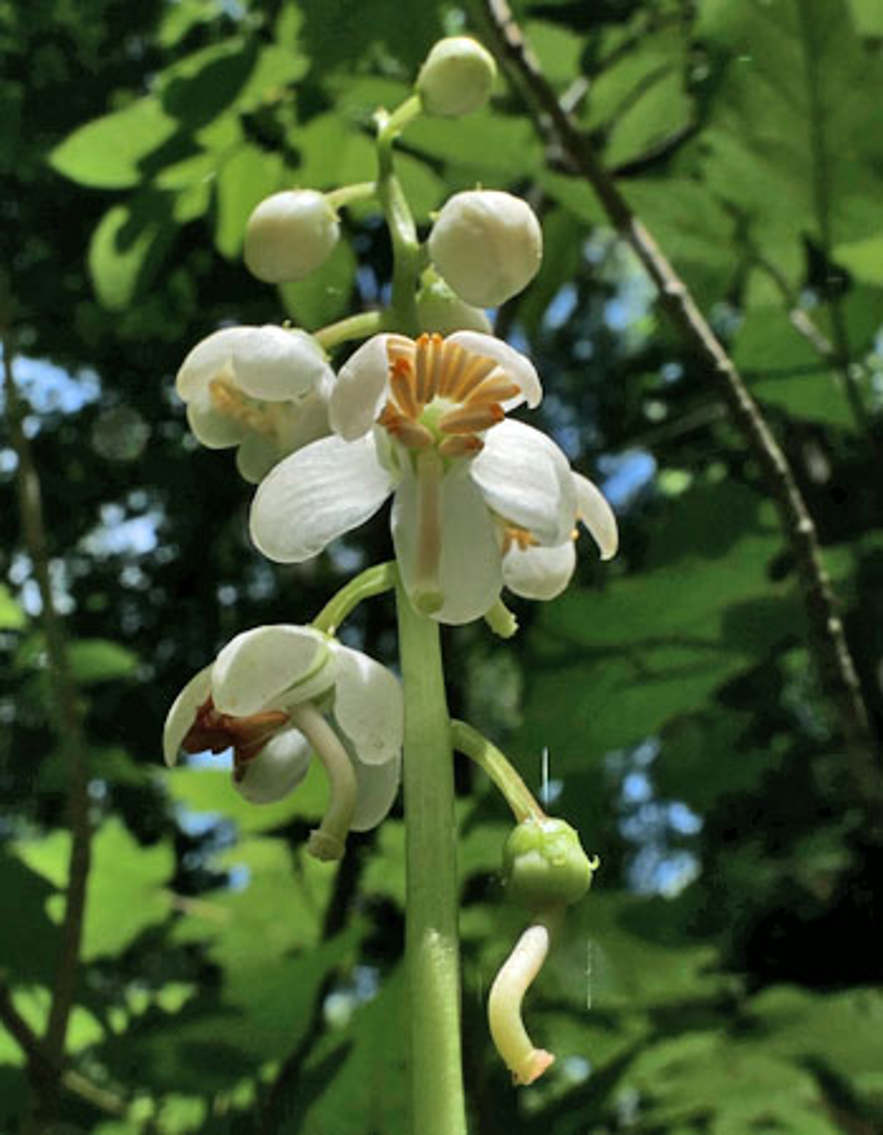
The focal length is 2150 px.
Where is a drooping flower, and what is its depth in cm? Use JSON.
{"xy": [427, 467], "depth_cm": 10.9}
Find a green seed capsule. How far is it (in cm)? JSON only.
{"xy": [546, 863], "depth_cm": 10.1}
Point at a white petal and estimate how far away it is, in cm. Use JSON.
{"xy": [457, 546], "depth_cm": 10.8}
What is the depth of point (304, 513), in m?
0.108
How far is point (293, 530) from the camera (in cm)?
10.7
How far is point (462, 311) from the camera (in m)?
0.115
